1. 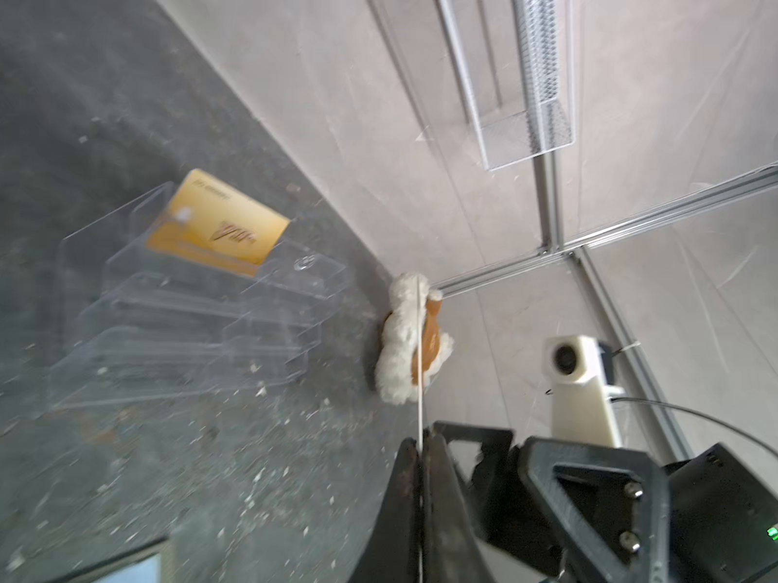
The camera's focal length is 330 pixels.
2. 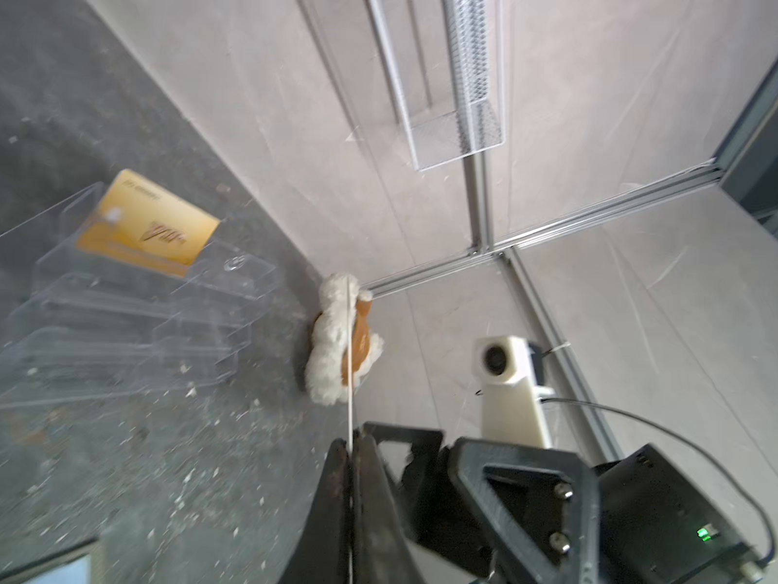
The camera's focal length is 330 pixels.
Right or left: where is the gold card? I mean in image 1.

left

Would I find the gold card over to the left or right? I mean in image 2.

left

